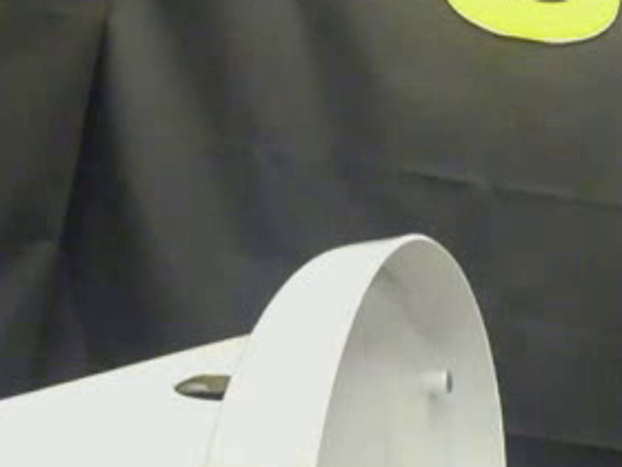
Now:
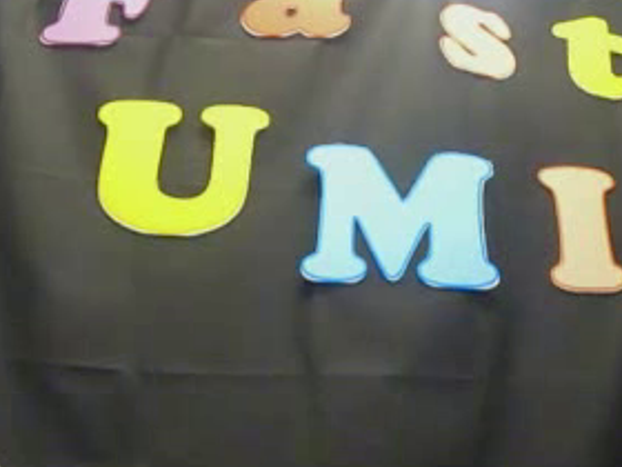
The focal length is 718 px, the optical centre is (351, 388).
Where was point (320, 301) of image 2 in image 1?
out of view
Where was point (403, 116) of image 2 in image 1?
out of view
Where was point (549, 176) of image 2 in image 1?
out of view
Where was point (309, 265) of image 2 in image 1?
out of view
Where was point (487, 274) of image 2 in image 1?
out of view
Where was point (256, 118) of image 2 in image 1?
out of view
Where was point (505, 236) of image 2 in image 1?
out of view
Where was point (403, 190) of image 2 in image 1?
out of view
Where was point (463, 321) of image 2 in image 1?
out of view
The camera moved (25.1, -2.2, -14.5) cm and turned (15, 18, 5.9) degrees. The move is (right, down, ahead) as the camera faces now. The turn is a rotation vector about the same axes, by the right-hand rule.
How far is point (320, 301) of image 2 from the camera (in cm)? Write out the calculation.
Same point in image 1: out of view, so can't triangulate
Depth by eye ≈ 130.2 cm
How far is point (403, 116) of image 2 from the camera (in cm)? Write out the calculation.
Same point in image 1: out of view, so can't triangulate
Depth by eye ≈ 135.4 cm
